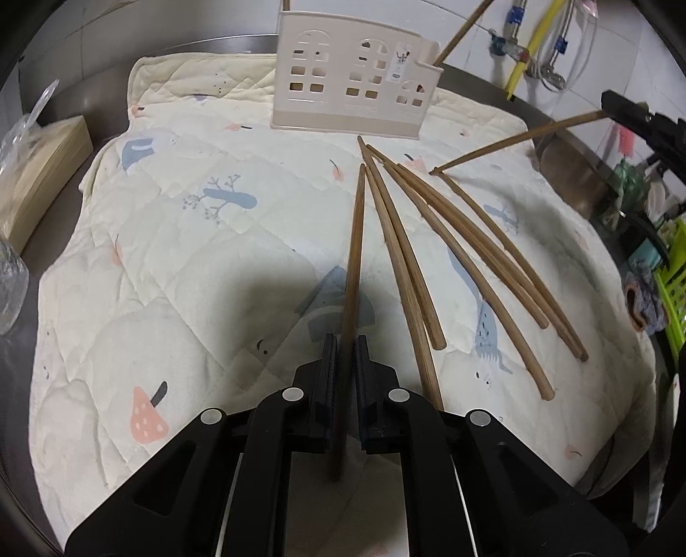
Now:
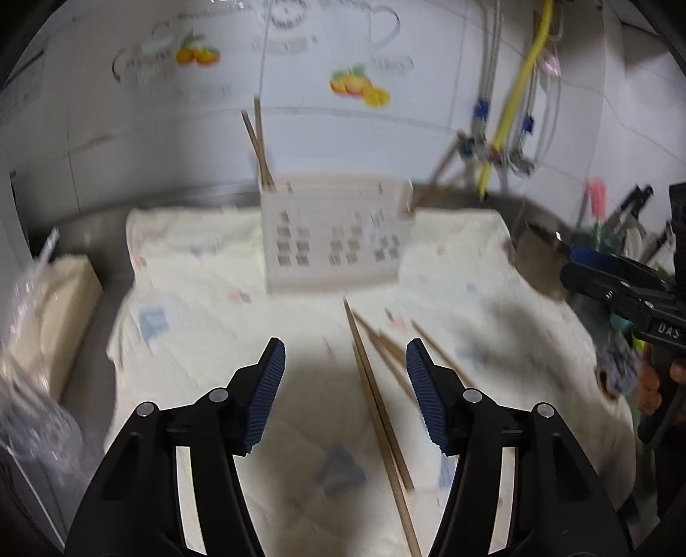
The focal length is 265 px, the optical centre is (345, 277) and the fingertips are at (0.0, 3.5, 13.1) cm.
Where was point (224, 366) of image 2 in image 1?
[205, 178]
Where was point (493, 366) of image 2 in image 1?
[526, 234]
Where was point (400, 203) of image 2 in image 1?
[429, 56]
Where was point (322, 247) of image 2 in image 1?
[340, 77]
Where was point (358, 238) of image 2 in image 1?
[381, 74]
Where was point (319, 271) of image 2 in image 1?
[334, 105]
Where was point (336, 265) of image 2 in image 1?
[353, 98]
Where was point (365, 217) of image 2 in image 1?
[391, 52]
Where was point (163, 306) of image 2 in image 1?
[152, 138]
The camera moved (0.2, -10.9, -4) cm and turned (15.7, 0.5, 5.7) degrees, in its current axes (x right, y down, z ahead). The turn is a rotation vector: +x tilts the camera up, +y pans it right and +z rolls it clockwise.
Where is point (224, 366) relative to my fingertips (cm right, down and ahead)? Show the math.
In image 1: (205, 178)
Lens distortion: too large to triangulate
Depth ≈ 24.0 cm
Right of the camera ≈ -12.5 cm
Down from the camera ≈ 9.2 cm
Offset = (right, down, depth) - fingertips = (-12.5, 9.2, 24.0) - (0.0, 3.5, 13.1) = (-12.5, 5.7, 10.9) cm
Between the fingers? no
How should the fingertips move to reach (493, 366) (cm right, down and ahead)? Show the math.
In image 1: (526, 234)
Lens distortion: too large to triangulate
Depth ≈ 27.2 cm
Right of the camera ≈ 18.0 cm
Down from the camera ≈ 10.9 cm
Offset = (right, down, depth) - fingertips = (18.0, 10.9, 27.2) - (0.0, 3.5, 13.1) = (18.0, 7.4, 14.1) cm
Between the fingers? no
